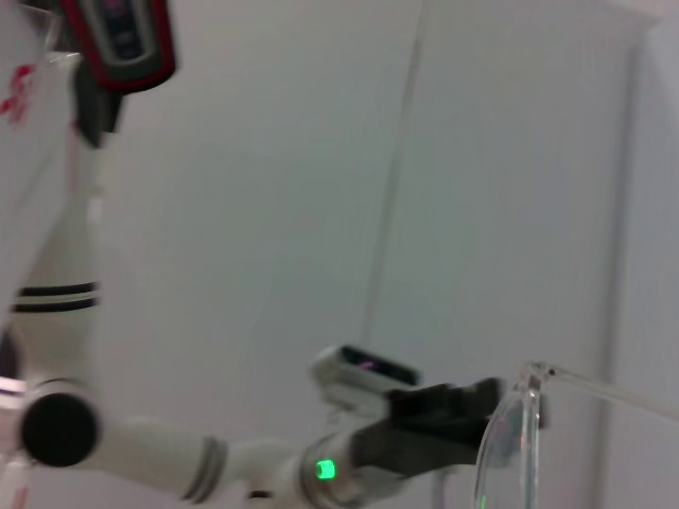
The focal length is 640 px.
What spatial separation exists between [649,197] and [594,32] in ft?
0.872

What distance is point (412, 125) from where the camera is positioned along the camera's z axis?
0.815m

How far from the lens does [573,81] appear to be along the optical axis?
875 millimetres

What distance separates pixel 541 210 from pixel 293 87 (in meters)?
0.353

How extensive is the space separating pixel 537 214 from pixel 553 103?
0.513ft

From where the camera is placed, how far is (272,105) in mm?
780

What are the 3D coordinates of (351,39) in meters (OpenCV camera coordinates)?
(0.006, -0.274, 0.816)

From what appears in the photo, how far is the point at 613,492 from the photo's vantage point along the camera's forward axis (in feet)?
2.376

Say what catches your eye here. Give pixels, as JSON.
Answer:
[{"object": "clear glasses", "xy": [516, 444]}]

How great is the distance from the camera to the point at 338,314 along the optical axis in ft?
2.482

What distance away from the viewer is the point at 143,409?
696 mm

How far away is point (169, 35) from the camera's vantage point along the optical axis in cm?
33.3

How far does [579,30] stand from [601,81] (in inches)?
3.02

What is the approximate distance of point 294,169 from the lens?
0.774 metres

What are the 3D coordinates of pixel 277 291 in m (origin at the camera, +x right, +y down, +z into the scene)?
(-0.081, 0.041, 0.746)
